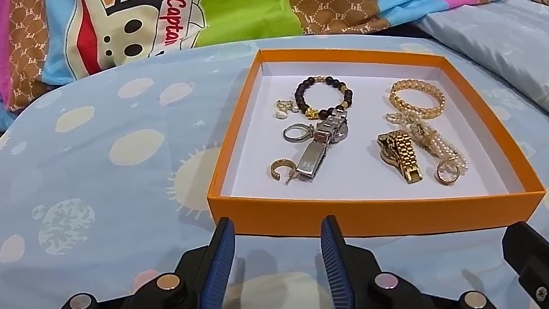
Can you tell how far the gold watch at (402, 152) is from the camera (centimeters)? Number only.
19.6

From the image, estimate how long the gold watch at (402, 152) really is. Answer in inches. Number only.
1.4

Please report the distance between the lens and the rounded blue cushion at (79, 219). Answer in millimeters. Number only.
176

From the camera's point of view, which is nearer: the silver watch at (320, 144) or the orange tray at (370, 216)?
orange tray

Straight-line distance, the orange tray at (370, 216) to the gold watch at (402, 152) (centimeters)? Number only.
6.9

